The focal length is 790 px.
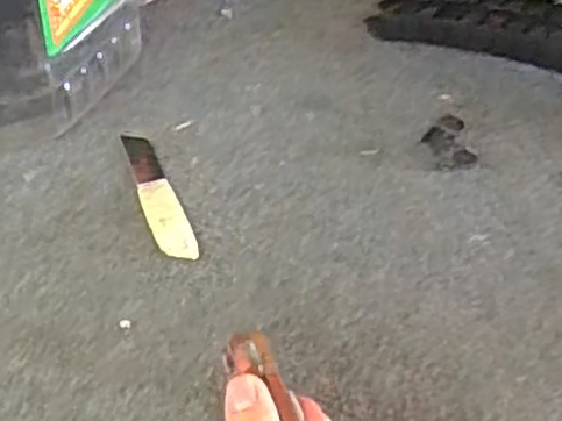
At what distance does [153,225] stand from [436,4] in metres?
0.27

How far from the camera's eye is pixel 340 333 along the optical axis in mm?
402

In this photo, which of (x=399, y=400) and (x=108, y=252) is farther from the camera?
(x=108, y=252)

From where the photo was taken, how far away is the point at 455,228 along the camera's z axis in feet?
1.49

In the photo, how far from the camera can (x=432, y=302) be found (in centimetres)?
41.7

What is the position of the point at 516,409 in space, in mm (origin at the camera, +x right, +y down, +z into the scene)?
(112, 95, 380)

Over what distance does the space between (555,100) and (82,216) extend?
32.2cm

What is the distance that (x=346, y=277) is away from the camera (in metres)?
0.42

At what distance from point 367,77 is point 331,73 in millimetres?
24

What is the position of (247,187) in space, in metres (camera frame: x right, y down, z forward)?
(-0.020, -0.013, 0.462)

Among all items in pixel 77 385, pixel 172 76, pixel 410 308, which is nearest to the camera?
pixel 77 385

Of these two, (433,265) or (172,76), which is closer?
(433,265)

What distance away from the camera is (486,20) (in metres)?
0.54

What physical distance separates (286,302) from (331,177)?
0.307 feet

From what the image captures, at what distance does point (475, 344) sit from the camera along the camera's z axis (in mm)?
402

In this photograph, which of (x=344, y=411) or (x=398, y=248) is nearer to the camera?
(x=344, y=411)

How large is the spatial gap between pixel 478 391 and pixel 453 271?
72 mm

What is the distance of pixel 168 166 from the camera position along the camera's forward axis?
18.35 inches

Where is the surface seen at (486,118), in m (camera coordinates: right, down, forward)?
(0.135, -0.060, 0.521)

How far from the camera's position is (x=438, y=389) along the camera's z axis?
1.263 ft

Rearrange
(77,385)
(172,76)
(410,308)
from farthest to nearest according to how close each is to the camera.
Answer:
(172,76)
(410,308)
(77,385)

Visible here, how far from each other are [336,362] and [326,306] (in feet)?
0.11

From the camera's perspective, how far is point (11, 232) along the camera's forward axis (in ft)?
1.41
